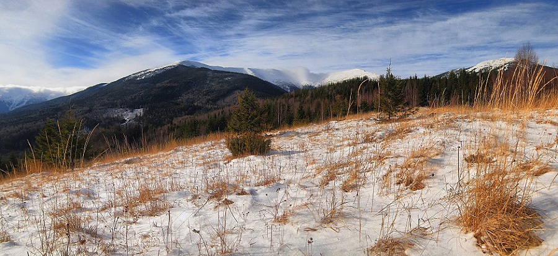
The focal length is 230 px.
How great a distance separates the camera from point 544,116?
6.02 metres

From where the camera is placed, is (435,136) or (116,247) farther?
(435,136)

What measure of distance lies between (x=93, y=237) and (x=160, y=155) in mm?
8741

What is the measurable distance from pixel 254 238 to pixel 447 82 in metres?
49.1

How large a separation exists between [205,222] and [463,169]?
3161 millimetres

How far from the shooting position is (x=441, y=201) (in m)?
2.50

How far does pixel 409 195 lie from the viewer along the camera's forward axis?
9.29ft

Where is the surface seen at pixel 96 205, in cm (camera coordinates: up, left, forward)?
(-127, 298, 376)

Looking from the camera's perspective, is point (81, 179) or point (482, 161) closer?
point (482, 161)

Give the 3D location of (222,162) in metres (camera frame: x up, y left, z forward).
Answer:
(-1.00, 1.62, 6.63)

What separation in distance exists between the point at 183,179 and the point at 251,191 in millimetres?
2288

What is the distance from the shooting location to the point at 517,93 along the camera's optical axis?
9.31 ft

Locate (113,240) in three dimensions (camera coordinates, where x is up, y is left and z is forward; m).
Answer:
(-1.14, 1.66, 2.31)

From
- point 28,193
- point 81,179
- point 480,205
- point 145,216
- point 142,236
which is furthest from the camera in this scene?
point 81,179

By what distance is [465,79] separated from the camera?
37969mm

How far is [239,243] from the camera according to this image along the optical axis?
6.92 feet

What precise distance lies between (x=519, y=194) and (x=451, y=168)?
4.25 feet

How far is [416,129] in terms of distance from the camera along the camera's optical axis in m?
6.57

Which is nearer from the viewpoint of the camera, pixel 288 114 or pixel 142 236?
pixel 142 236

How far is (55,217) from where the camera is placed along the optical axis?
2729mm

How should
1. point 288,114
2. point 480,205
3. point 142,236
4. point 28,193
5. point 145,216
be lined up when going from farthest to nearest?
point 288,114 > point 28,193 > point 145,216 > point 142,236 > point 480,205

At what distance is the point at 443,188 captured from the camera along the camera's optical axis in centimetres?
269

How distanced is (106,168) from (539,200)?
10483mm
